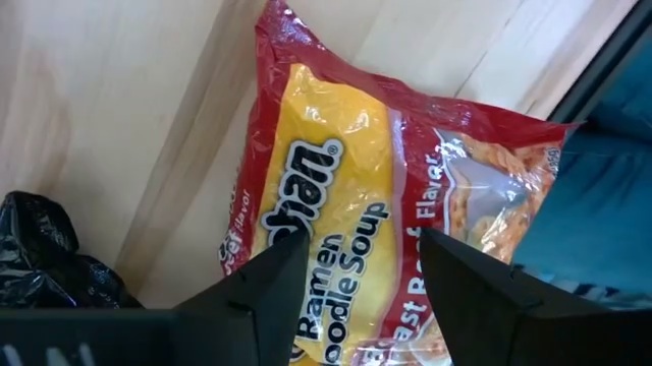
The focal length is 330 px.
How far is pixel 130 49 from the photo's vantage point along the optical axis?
0.09m

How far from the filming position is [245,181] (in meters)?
0.10

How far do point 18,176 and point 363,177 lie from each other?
10.2 centimetres

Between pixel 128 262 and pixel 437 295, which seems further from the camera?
pixel 128 262

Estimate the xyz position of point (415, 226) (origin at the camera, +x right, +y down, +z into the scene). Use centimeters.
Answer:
(2.7, 1.3, 10.5)

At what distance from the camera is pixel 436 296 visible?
0.09 m

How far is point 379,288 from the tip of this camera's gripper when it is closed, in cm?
1.7

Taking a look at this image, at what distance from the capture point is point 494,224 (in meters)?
0.11

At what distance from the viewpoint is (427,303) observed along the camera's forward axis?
114mm

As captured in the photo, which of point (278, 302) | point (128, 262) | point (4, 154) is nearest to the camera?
point (278, 302)

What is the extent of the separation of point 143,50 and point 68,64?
1.9 centimetres

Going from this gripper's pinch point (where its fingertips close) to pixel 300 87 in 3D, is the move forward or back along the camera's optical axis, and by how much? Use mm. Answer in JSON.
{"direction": "back", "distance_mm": 20}

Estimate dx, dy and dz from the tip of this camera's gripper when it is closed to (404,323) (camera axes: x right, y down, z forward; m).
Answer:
(0.016, 0.029, 0.005)

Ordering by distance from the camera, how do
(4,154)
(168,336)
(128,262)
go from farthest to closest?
(128,262) → (4,154) → (168,336)

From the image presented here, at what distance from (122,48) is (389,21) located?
7.6 centimetres

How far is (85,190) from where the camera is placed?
104 mm

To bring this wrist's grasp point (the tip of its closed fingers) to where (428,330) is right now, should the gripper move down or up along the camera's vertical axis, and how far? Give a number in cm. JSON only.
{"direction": "down", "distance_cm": 3.2}

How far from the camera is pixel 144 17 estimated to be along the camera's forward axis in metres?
0.09

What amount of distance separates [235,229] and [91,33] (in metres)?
0.07

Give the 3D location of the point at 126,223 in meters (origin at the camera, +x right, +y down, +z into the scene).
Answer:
(-0.069, 0.013, 0.113)

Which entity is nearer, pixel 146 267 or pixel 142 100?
pixel 142 100

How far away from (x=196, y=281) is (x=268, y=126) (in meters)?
0.08

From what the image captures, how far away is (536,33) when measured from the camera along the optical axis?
0.11m

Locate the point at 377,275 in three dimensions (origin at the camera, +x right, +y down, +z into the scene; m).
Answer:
(0.016, 0.029, 0.109)

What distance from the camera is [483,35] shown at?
4.24 inches

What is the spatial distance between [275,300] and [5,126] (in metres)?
0.09

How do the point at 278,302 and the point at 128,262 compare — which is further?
the point at 128,262
